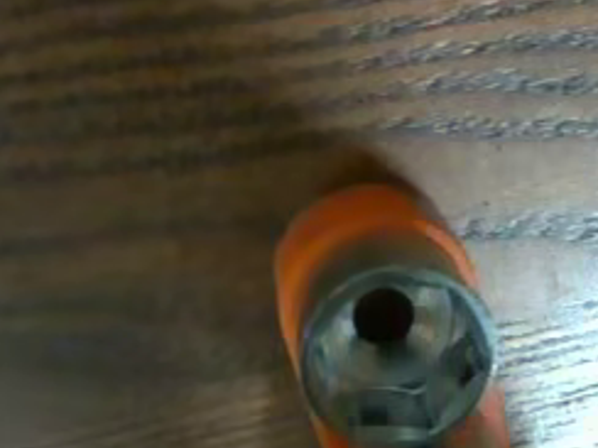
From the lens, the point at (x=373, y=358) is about 7cm away.
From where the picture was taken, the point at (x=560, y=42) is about 8cm away.
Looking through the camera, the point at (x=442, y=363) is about 7cm away.
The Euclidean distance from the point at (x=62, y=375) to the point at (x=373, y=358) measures 3cm.
